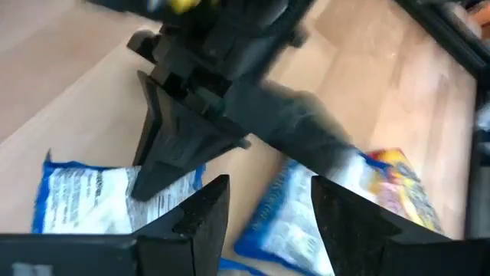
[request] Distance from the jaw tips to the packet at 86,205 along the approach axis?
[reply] 0.04 metres.
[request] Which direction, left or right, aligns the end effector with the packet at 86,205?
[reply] Left.
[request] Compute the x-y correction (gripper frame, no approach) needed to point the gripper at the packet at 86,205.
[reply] 0.11 metres left; 0.04 metres down.
